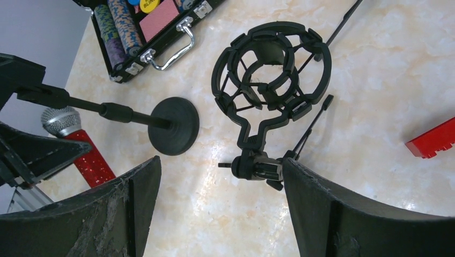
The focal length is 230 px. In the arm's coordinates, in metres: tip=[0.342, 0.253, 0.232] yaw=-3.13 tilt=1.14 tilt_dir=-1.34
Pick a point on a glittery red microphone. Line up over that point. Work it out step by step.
Glittery red microphone: pixel (60, 120)
Spot straight below the gripper: (233, 164)
Offset right in the picture ≈ -0.295 m
Offset up in the picture ≈ 0.074 m
Picture right, in the arm's axes = (cos(yaw), sin(yaw)) = (cos(-3.13), sin(-3.13)) = (-1.000, -0.012)
Picture up, in the arm's axes = (-sin(yaw), cos(yaw)) = (0.012, -1.000)
Move = offset right × picture right + offset up × picture up = -0.295 × (-1.000, -0.012) + 0.074 × (0.012, -1.000) = (0.296, -0.070) m
New position = tip + move = (0.342, 0.253) + (0.296, -0.070) = (0.638, 0.183) m
Length of the move = √(0.296² + (-0.070)²) = 0.304 m
Already lined up (within 0.02 m)? 0.304 ≥ 0.02, so no
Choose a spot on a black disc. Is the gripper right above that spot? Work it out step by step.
Black disc: pixel (173, 140)
Spot straight below the gripper: (233, 164)
Offset right in the picture ≈ -0.193 m
Offset up in the picture ≈ 0.059 m
Picture right, in the arm's axes = (cos(yaw), sin(yaw)) = (cos(-3.13), sin(-3.13)) = (-1.000, -0.012)
Picture up, in the arm's axes = (-sin(yaw), cos(yaw)) = (0.012, -1.000)
Move = offset right × picture right + offset up × picture up = -0.193 × (-1.000, -0.012) + 0.059 × (0.012, -1.000) = (0.194, -0.057) m
New position = tip + move = (0.342, 0.253) + (0.194, -0.057) = (0.536, 0.196) m
Length of the move = √(0.194² + (-0.057)²) = 0.202 m
Lined up (within 0.02 m)? 0.202 ≥ 0.02, so no
